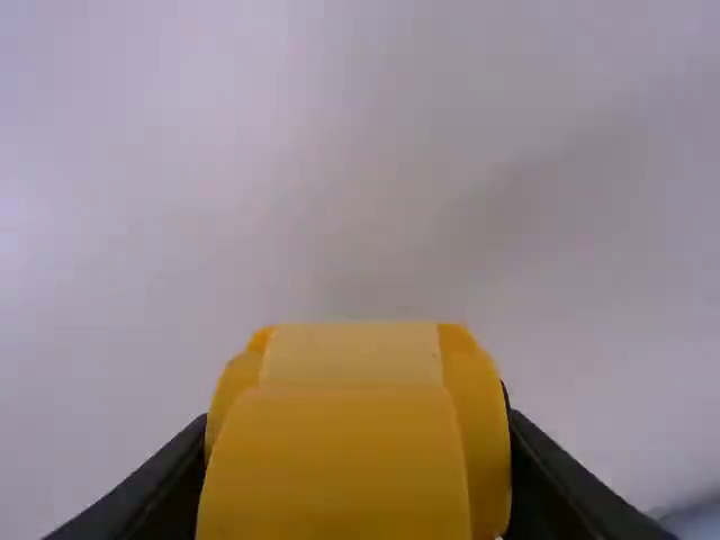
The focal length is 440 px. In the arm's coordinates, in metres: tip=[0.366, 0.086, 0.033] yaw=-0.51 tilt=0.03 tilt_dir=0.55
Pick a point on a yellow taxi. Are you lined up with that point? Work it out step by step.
Yellow taxi: at (338, 450)
Spot straight below the gripper: (361, 294)
Error right in the picture ~ -0.004 m
Error up in the picture ~ 0.025 m (measured in the arm's xy plane; from this camera angle, the point appears below the landing spot)
Picture right, in the arm's axes = (cos(yaw), sin(yaw)) = (cos(-0.51), sin(-0.51)) = (0.873, -0.488)
Picture up, in the arm's axes = (-sin(yaw), cos(yaw)) = (0.488, 0.873)
Move = error right * picture right + error up * picture up = -0.004 * (0.873, -0.488) + 0.025 * (0.488, 0.873) = (0.009, 0.024) m
Goal = tip + move = (0.366, 0.086) + (0.009, 0.024) = (0.375, 0.110) m
Distance to move = sqrt(0.009**2 + 0.024**2) = 0.026 m
Lined up (within 0.02 m)? 0.026 >= 0.02, so no
